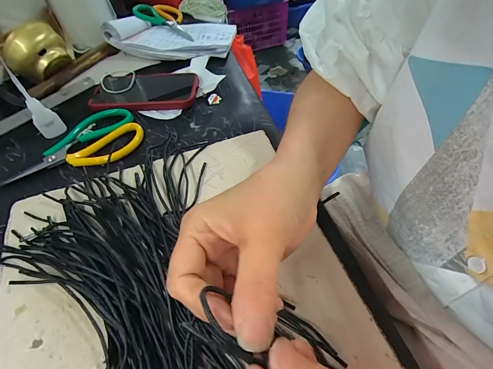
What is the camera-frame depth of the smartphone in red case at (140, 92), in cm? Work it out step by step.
Opposite edges: (92, 94), (197, 91)
Real span across the view ≈ 16.7 cm
Span in the image = sqrt((197 - 92)^2 + (94 - 91)^2) = 105 px
Focal length ≈ 290 px
Distance = focal length * real span / span in the image = 290 * 16.7 / 105 = 46.1 cm
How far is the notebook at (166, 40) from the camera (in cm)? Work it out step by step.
Opposite edges: (101, 30), (233, 41)
Real span across the view ≈ 24.7 cm
Span in the image = sqrt((233 - 101)^2 + (41 - 30)^2) = 132 px
Distance = focal length * real span / span in the image = 290 * 24.7 / 132 = 54.3 cm
